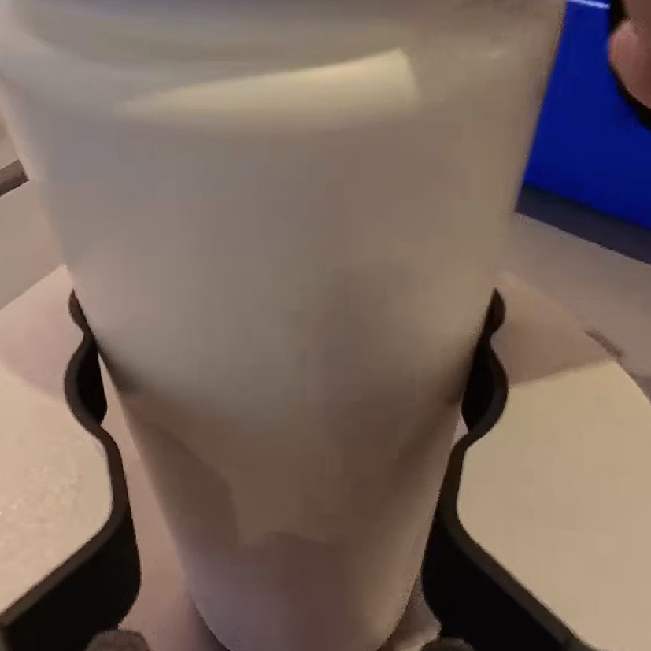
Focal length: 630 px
So which is further, the point at (386, 403) or the point at (250, 556)?
the point at (250, 556)
Estimate the camera's range to the white bottle @ (270, 205). In centimeters, please.
approx. 6.3 cm
For this image, determine the depth of the point at (383, 227). In centimeters, please.
approx. 6.8 cm
